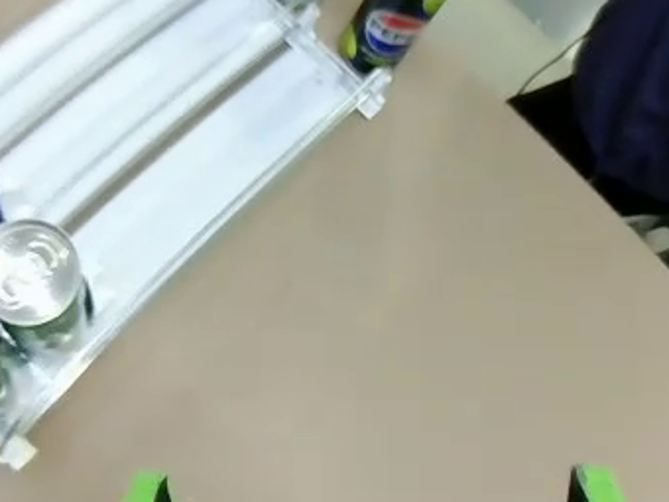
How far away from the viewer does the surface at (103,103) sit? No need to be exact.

Approximately 0.49 meters

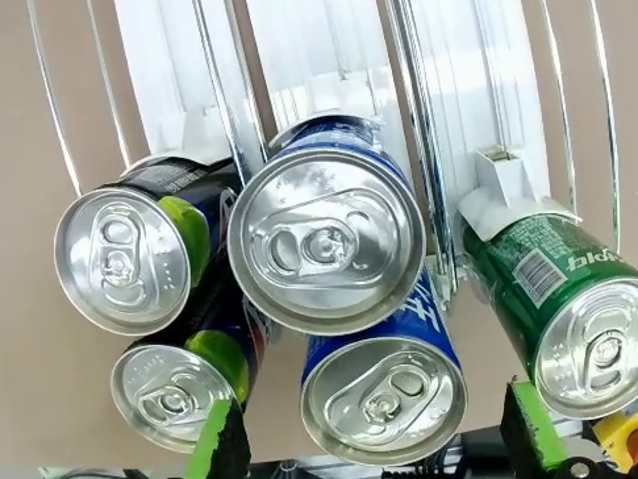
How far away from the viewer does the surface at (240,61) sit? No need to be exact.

Approximately 0.24 meters

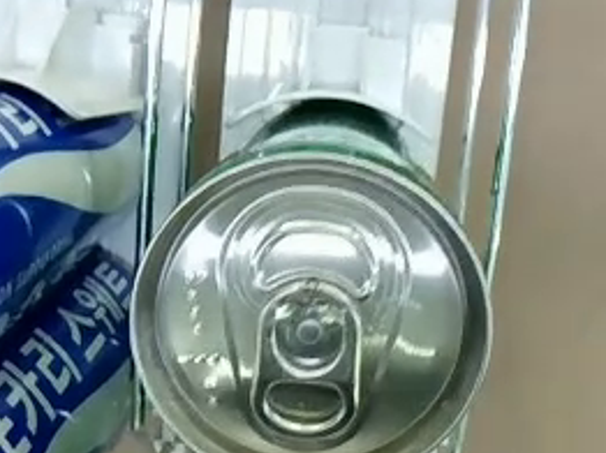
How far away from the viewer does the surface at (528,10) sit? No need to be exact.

Approximately 0.24 meters

